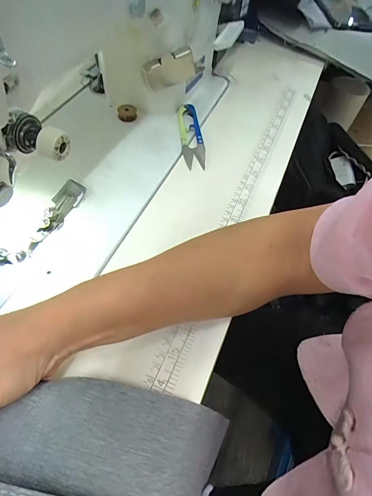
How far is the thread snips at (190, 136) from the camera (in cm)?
41.3
